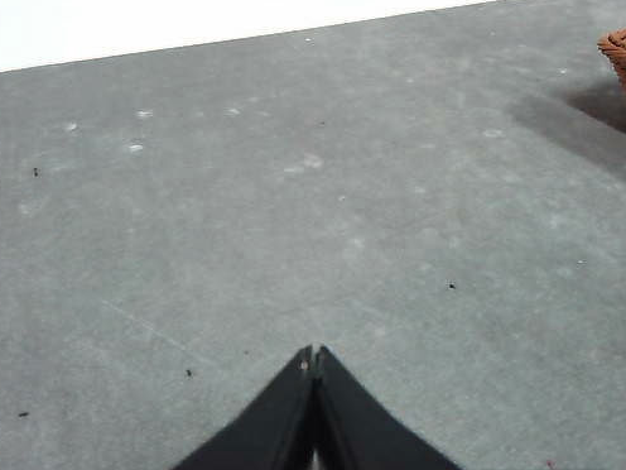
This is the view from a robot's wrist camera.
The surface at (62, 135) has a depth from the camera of 504 millimeters.
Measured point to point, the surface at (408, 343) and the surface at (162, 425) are 120 millimeters apart.
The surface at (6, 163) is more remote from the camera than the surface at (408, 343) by 183 millimeters.
